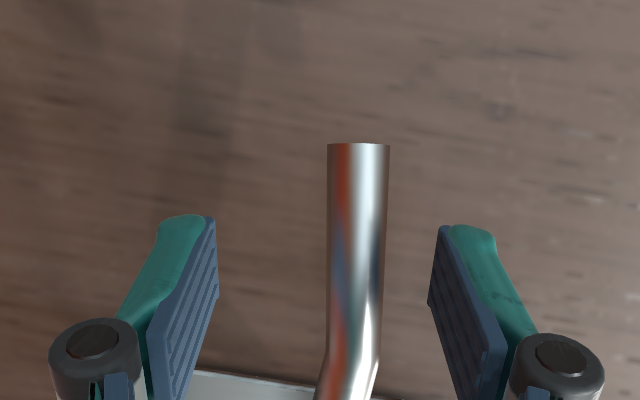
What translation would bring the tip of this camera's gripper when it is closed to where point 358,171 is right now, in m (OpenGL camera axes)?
(0.008, 0.028, -0.005)

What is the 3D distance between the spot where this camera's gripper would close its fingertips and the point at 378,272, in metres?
0.017

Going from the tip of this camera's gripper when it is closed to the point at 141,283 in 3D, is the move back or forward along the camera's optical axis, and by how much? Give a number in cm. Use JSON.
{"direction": "back", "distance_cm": 2.1}

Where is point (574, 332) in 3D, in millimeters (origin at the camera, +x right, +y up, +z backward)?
(96, -50, -210)

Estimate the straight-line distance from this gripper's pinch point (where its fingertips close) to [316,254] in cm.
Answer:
7.1

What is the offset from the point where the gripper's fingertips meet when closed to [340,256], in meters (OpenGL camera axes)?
(0.004, 0.007, -0.008)

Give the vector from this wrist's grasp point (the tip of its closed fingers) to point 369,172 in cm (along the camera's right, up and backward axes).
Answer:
(1.1, 2.8, -0.5)

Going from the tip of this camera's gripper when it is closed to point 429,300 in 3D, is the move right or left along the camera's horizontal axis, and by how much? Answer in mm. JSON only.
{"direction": "right", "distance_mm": 28}

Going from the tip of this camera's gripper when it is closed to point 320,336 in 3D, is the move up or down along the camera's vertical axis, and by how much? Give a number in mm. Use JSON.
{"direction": "down", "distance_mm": 30}

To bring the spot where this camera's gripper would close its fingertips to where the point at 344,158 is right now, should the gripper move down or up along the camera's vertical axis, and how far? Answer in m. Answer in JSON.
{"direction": "up", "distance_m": 0.032}

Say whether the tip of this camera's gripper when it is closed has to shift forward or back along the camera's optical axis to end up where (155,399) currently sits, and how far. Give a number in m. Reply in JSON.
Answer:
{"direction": "back", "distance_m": 0.026}

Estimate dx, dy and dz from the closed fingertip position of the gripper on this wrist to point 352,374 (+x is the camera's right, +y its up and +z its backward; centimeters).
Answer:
(0.7, -2.4, -0.8)

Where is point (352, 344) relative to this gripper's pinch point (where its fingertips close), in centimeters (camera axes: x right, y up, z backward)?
(0.7, -1.6, -0.8)

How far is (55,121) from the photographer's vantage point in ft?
0.650

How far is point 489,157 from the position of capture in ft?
0.656

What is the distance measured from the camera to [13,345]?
0.210 meters

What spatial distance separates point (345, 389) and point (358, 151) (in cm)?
6.1

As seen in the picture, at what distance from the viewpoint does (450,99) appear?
0.197m
